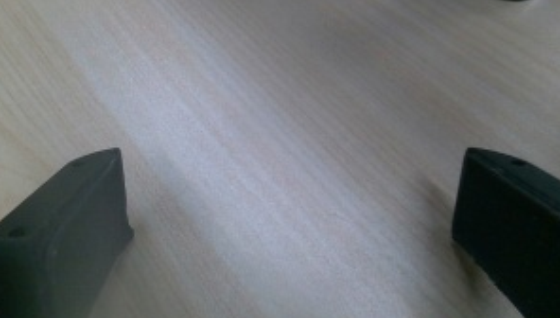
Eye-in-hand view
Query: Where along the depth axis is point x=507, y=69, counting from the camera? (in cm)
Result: 13 cm
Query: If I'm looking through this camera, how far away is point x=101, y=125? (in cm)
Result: 11 cm
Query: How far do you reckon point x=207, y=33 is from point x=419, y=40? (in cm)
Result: 7 cm
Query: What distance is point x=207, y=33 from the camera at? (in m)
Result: 0.13 m
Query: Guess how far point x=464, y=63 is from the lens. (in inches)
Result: 5 in
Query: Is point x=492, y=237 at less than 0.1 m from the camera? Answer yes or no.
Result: yes
